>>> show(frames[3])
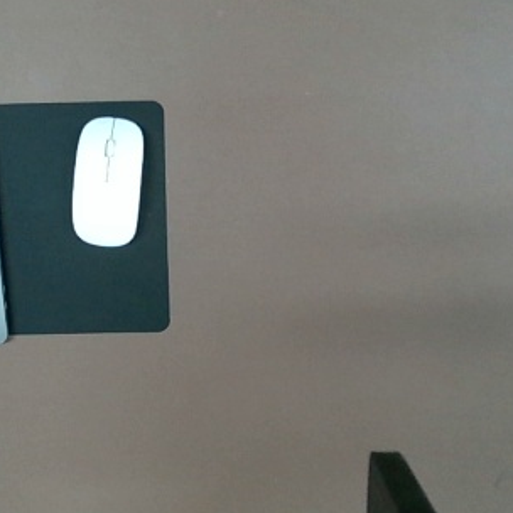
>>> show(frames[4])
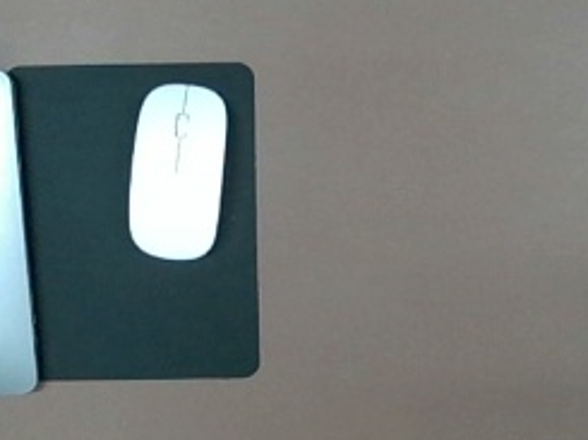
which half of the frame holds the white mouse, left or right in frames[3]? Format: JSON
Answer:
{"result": "left"}
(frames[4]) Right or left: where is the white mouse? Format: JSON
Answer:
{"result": "left"}
